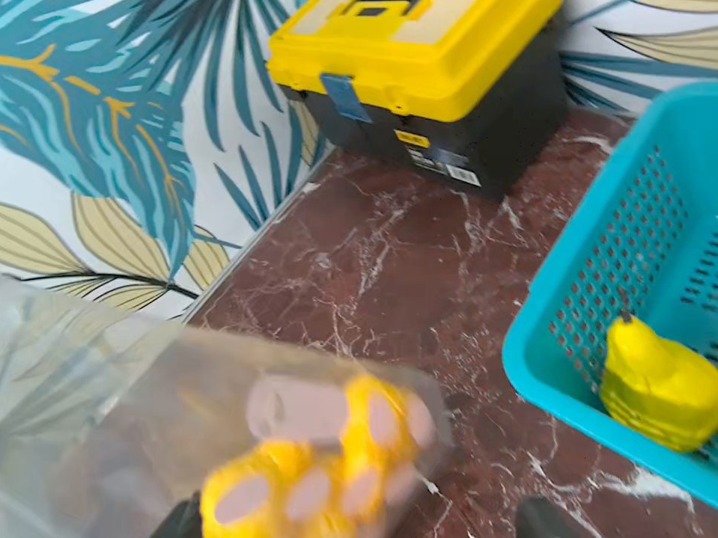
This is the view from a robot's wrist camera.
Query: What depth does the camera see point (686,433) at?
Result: 31.6 centimetres
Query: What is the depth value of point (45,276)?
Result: 65.8 centimetres
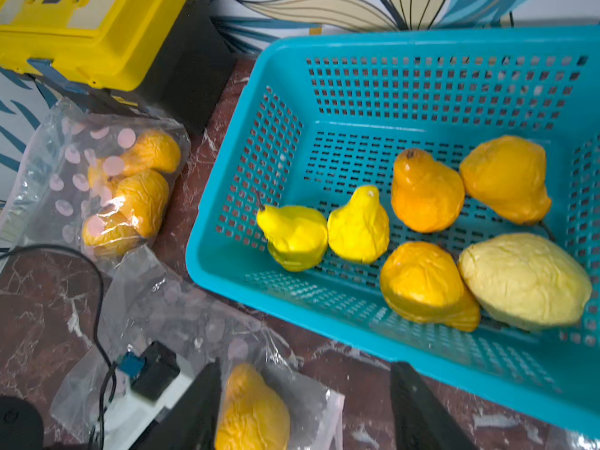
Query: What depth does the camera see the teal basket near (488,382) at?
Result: 19.1 centimetres
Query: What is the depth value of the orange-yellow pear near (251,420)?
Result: 28.6 centimetres
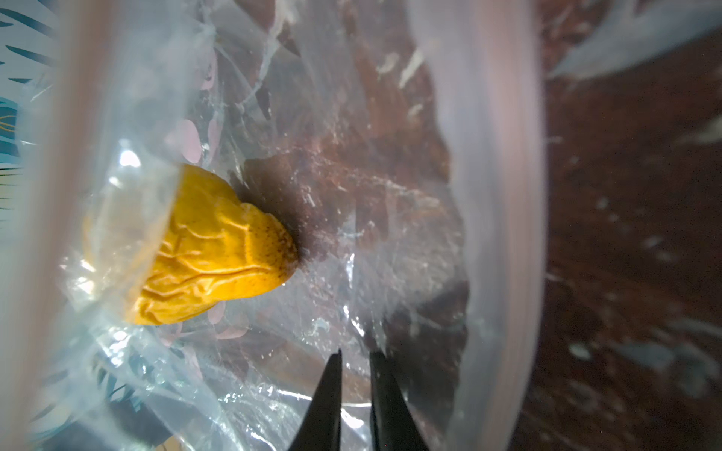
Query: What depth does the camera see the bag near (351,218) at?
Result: 8.9 centimetres
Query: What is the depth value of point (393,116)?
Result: 6.9 centimetres
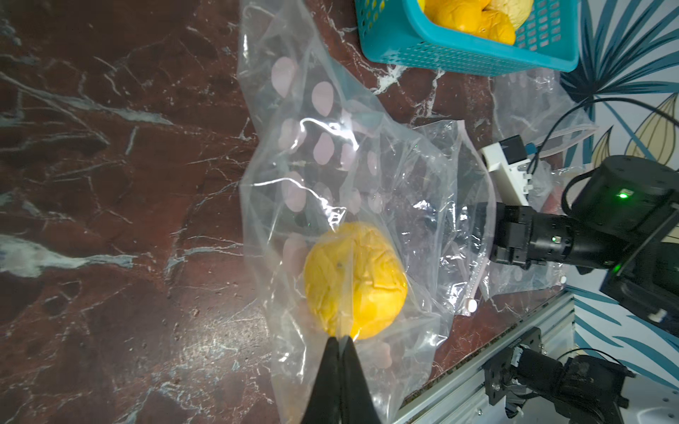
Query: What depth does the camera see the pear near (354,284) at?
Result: 11.4 centimetres
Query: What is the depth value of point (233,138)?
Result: 21.5 centimetres
